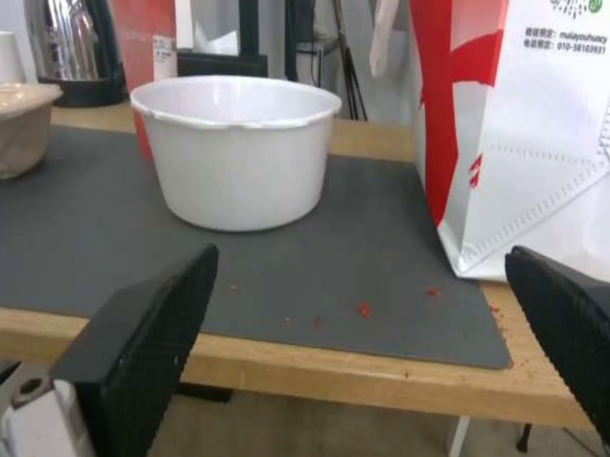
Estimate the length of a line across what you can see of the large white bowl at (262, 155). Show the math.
Actual size: about 18.2 cm
Edge pixels: (150, 148), (326, 160)
Apparent size = sqrt((326 - 150)^2 + (160 - 148)^2) = 176 px
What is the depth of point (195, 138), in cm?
31.1
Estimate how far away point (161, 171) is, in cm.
36.2
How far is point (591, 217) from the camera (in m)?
0.288
